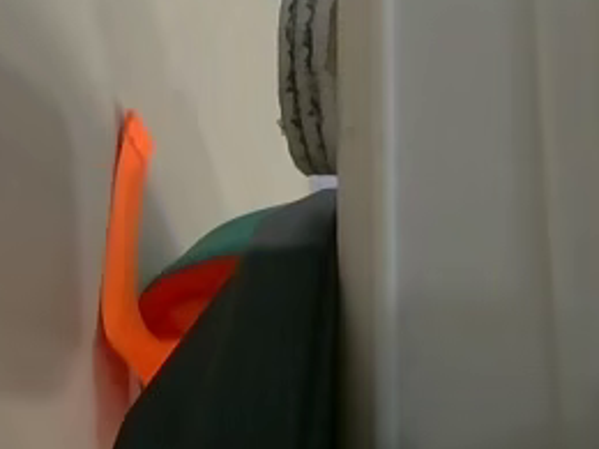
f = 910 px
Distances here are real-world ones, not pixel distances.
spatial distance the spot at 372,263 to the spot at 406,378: 1 cm
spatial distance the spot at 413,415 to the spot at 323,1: 4 cm
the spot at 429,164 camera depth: 8 cm
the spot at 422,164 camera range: 8 cm
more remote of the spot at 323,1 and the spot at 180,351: the spot at 323,1
